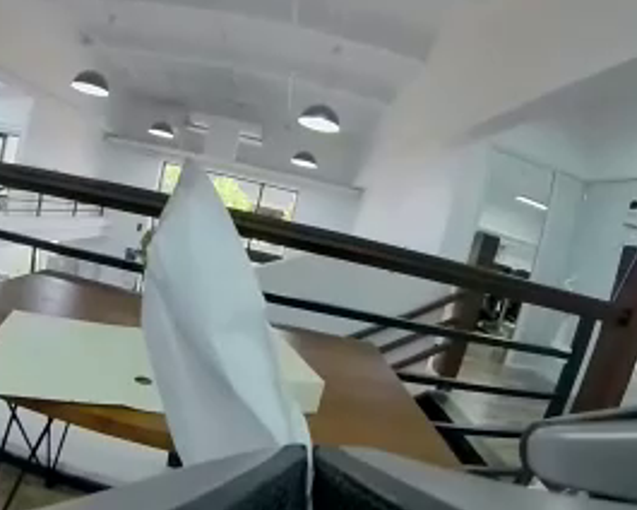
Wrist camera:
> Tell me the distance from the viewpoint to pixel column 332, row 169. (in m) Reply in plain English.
Close to 6.18 m.
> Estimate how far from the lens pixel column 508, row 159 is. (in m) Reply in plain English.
The camera is 3.76 m from pixel column 508, row 159.
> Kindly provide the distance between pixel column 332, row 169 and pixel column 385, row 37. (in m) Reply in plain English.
It's about 2.53 m.
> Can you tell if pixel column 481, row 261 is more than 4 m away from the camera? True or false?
false
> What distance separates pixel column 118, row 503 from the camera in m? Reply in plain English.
It's 0.06 m away.
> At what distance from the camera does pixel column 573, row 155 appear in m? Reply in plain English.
It's 3.41 m away.
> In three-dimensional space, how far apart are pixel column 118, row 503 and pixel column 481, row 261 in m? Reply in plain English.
approx 2.81 m
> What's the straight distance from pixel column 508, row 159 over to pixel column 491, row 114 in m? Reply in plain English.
My estimate is 1.26 m.
